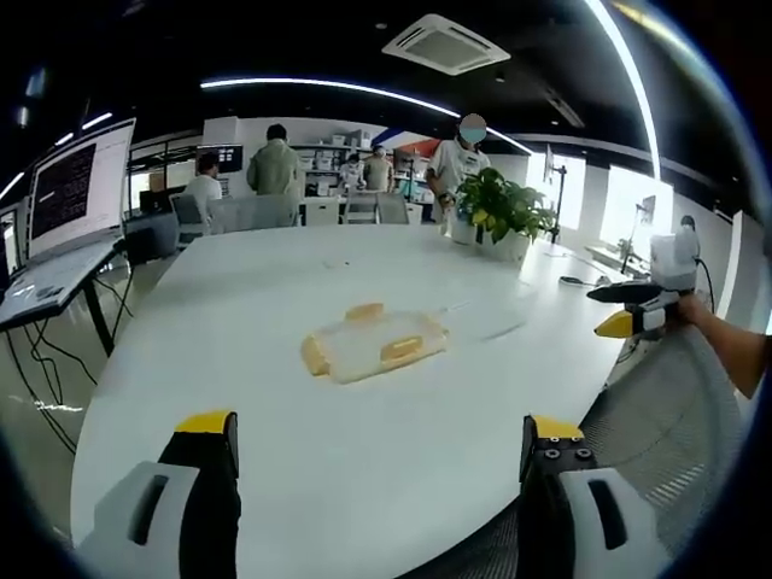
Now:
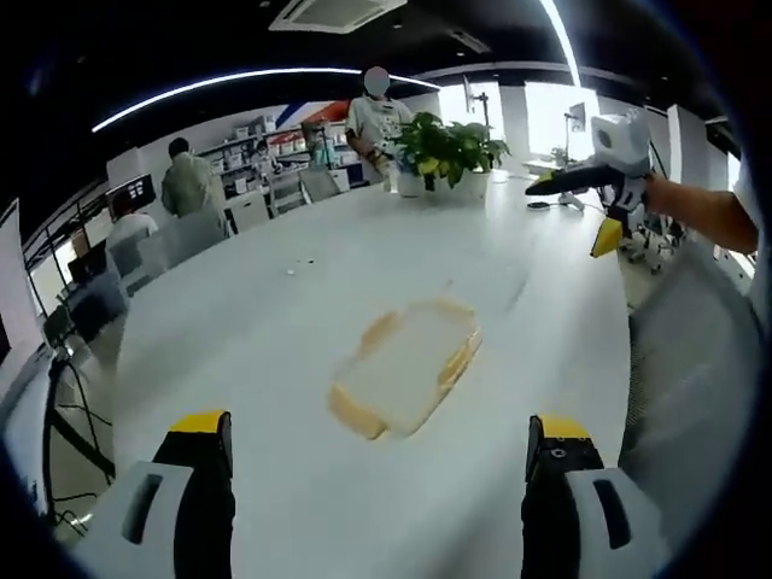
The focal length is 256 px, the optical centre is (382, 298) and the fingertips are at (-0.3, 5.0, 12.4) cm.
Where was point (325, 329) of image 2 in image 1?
[328, 305]
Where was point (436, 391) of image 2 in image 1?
[378, 364]
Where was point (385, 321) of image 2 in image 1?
[369, 309]
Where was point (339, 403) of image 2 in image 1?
[307, 347]
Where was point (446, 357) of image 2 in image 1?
[395, 340]
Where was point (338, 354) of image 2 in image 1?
[326, 320]
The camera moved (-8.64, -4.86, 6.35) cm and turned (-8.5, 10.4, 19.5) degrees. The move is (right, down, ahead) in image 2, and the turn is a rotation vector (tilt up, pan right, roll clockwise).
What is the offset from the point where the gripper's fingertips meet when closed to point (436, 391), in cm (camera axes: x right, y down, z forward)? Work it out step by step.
Same point in image 1: (378, 364)
Lens distortion: small
With the camera's turn undone = (378, 364) rotated by (8.5, -10.4, -19.5) degrees = (348, 331)
Parallax in x = 348 - 436 = -88 px
Pixels from centre = 348 - 382 = -34 px
Depth = (focal length * move right - pixels from centre * move ahead) / parallax = (256 * (-8.64) - (-34) * 6.35) / (-88) = (-2211.84 - (-215.9)) / (-88) = -1995.94 / (-88) = 22.7 cm
Right of the camera ≈ 5.0 cm
Down from the camera ≈ 8.7 cm
Offset = (right, down, depth) - fingertips = (5.0, 8.7, 22.7) - (-0.3, 5.0, 12.4) = (5.3, 3.7, 10.3) cm
Would the fingertips close on that exact spot? no
